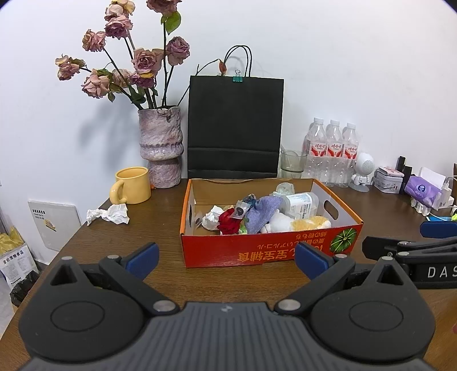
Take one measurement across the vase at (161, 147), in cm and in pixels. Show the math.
Physical size ≈ 12.5 cm
Endpoints: (140, 149), (183, 146)
Apparent size = √((183 - 140)² + (149 - 146)²) = 43 px
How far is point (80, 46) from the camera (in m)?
0.516
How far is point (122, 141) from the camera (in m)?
0.677
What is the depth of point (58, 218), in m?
0.819
